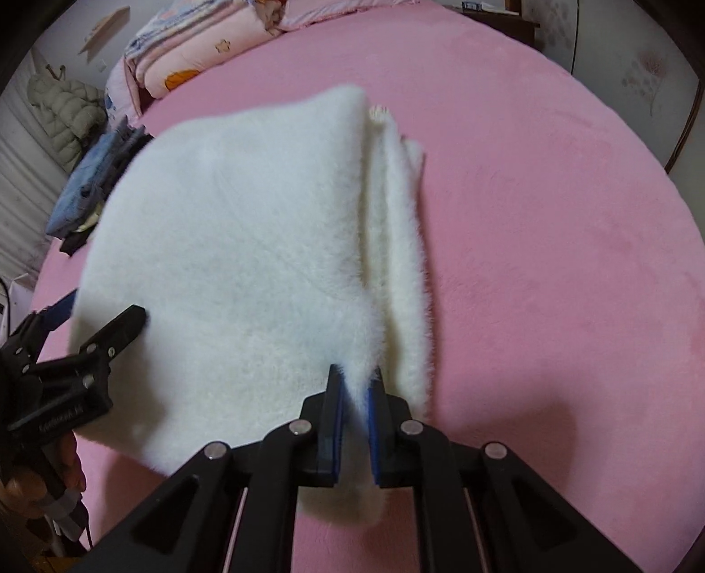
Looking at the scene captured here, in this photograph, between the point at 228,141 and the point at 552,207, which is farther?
the point at 228,141

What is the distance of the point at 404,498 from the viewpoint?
98 millimetres

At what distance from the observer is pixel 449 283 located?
0.145m

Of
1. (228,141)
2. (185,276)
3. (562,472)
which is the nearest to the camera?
(562,472)

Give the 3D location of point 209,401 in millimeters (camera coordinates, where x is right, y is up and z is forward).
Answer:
(-71, -56, 117)

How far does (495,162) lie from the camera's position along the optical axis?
0.601 feet

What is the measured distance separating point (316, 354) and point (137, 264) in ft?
0.477

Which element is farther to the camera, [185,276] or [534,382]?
[185,276]

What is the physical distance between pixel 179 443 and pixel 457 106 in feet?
1.209

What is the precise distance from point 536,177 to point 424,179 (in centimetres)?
9.1

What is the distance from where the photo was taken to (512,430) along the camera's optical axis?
0.104 m

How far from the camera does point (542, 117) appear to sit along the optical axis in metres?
0.212

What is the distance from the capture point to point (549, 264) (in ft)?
0.444

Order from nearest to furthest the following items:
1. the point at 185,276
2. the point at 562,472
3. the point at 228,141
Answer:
the point at 562,472 < the point at 185,276 < the point at 228,141

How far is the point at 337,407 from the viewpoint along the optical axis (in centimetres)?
8.2

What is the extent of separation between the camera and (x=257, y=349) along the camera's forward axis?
12.4 centimetres

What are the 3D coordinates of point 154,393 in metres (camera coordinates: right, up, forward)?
(-0.114, -0.059, 0.121)

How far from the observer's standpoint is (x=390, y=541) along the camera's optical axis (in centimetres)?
8.7

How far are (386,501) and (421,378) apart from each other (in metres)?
0.061

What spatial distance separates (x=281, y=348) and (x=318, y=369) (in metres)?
0.021

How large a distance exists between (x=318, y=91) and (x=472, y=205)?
31.5cm

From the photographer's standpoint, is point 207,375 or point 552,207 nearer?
point 207,375

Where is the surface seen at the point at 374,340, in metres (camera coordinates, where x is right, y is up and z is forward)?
(0.009, -0.022, 0.114)
